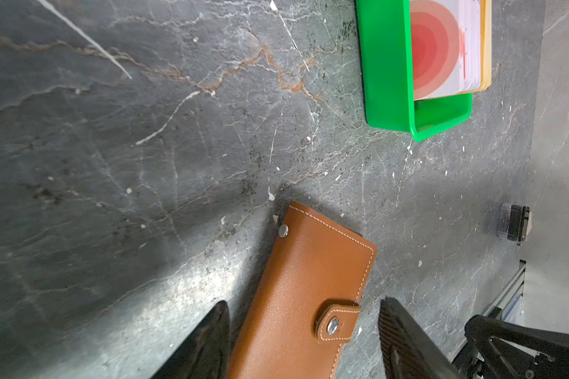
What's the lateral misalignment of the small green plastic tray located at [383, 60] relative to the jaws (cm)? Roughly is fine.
5 to the right
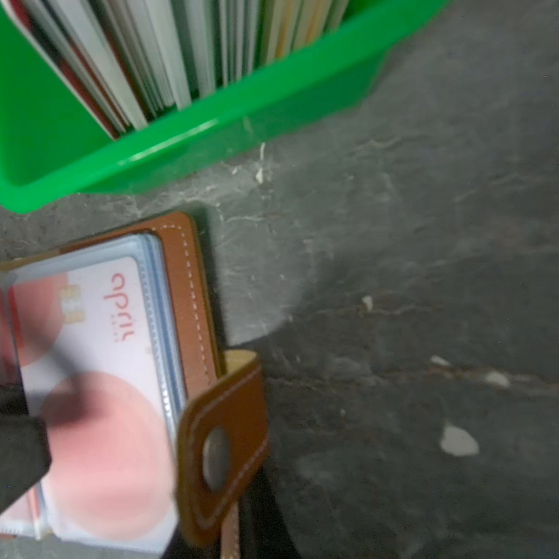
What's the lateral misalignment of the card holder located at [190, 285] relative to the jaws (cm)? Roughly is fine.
1 to the left
